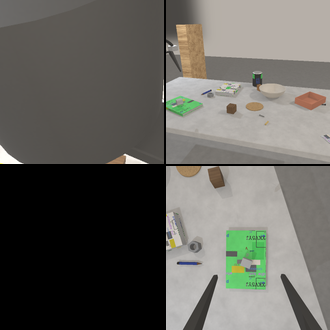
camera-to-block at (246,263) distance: 0.29 m
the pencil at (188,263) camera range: 0.33 m
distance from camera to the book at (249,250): 0.32 m
